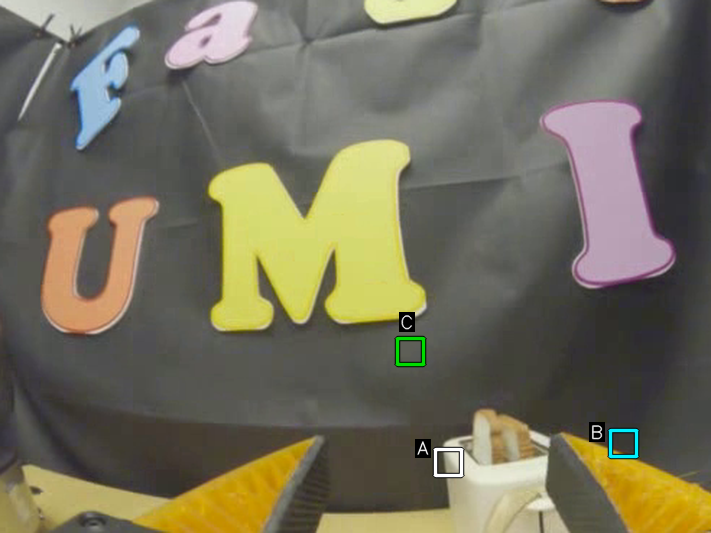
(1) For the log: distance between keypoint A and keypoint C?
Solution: 18.2 cm
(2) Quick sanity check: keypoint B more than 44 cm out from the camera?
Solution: yes
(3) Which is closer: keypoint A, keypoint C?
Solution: keypoint A
